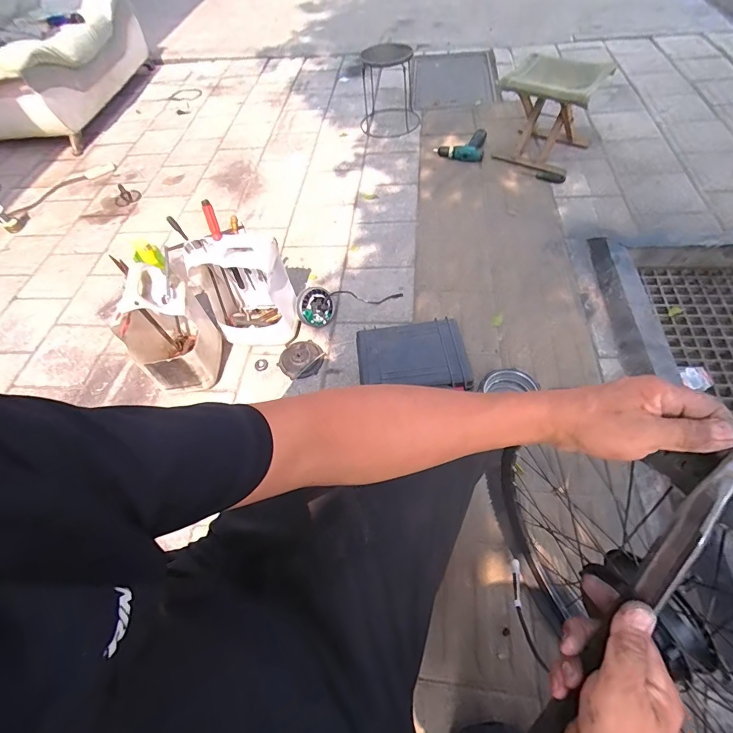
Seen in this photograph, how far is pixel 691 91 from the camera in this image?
1.684 metres

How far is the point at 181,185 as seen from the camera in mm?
1720

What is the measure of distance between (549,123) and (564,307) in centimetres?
82.8

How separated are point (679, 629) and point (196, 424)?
0.602 meters

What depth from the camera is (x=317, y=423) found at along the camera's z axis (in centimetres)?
34.1

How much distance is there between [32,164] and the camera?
1.936 meters

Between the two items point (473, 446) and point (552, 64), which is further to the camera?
point (552, 64)

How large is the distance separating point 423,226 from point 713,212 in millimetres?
946

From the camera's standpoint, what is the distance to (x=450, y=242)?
1.388 metres

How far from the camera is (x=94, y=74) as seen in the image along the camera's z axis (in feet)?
6.150

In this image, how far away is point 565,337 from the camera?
1.111m

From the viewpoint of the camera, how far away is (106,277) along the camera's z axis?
1.423 m

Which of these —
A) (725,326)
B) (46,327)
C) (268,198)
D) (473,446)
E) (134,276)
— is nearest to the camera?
(473,446)

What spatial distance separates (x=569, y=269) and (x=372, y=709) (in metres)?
1.261

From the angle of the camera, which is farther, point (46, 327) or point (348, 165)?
point (348, 165)

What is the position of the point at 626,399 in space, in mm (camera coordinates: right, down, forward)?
(219, 28, 332)

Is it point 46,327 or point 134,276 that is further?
point 46,327

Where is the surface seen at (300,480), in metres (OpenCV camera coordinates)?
(-0.058, 0.100, 0.347)

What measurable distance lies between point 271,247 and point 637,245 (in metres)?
1.112

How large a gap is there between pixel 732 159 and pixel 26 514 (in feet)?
6.917

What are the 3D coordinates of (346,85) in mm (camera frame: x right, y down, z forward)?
(-102, -1459, 2057)

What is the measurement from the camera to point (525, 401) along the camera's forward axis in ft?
1.158

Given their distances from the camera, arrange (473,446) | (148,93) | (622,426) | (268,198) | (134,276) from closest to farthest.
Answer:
(622,426) → (473,446) → (134,276) → (268,198) → (148,93)
